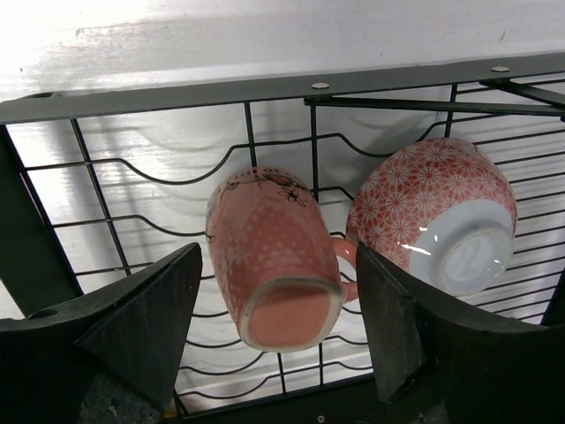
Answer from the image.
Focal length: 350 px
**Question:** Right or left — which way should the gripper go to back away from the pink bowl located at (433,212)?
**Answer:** left

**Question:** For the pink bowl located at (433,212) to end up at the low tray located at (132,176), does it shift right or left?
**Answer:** left

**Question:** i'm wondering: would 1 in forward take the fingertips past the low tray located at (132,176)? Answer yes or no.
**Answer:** no

